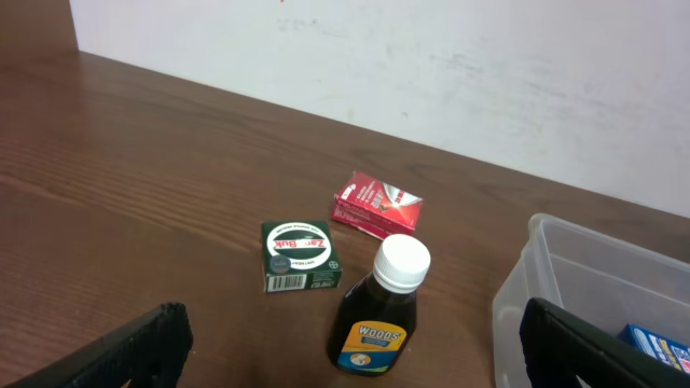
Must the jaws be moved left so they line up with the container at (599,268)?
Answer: no
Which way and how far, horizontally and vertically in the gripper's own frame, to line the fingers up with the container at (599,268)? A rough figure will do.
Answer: 0.22 m right and 0.12 m down
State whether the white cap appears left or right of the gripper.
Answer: right
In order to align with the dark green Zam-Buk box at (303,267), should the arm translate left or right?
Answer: left
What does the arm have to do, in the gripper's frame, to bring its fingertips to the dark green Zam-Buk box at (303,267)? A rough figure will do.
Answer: 0.04 m left, 0.11 m down and 0.16 m forward
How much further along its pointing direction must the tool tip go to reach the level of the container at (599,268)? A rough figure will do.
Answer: 0.17 m
